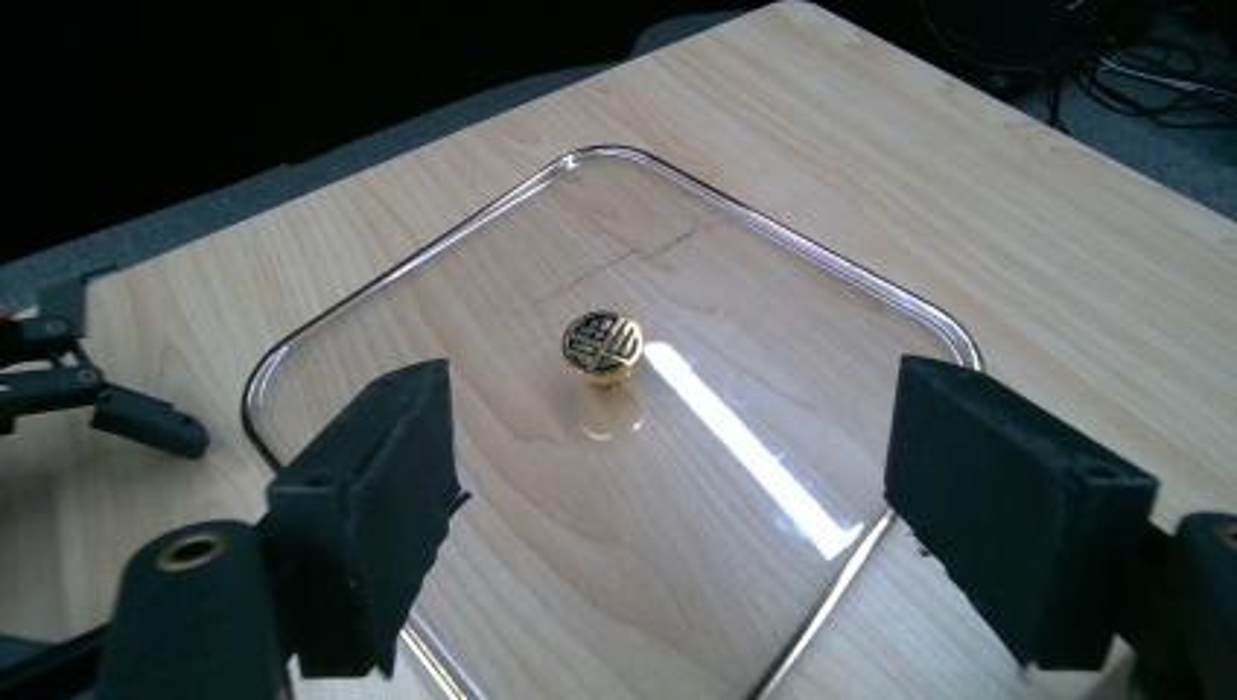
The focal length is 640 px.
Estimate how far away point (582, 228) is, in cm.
33.6
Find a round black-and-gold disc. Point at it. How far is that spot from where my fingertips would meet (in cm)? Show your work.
Where the fingertips would meet: pixel (667, 398), depth ~ 11.2 cm
Round black-and-gold disc: pixel (602, 342), depth ~ 25.6 cm
Ahead = object depth - fingertip depth = 25.6 - 11.2 = 14.4 cm
Right of the fingertips ~ -1.4 cm
Down from the fingertips ~ -1.2 cm
Distance = sqrt(ahead**2 + right**2 + down**2) = sqrt(14.4**2 + (-1.4)**2 + (-1.2)**2) = 14.5 cm
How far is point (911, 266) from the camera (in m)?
0.310
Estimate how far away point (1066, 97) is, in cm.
145.0
